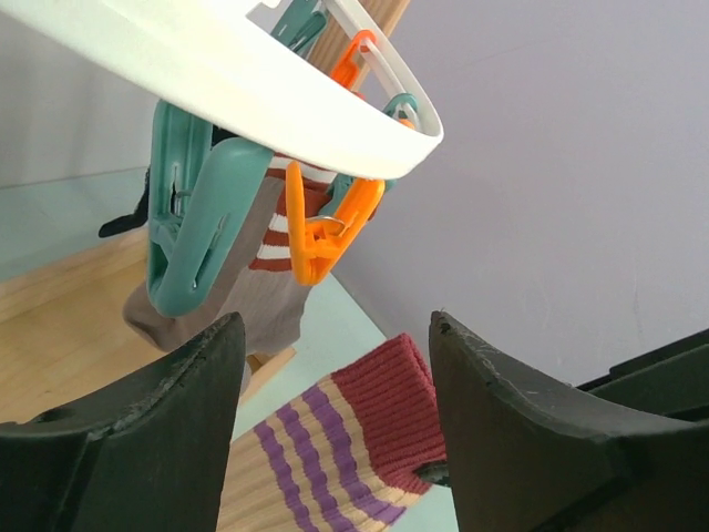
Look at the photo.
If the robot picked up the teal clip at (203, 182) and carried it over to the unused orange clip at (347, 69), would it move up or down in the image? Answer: Up
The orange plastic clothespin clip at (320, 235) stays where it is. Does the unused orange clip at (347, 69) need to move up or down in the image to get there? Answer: Down
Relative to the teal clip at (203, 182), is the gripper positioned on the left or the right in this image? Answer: Right
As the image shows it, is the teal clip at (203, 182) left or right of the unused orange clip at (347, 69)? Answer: Left
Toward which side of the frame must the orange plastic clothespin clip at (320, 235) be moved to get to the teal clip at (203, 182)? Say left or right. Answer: Left
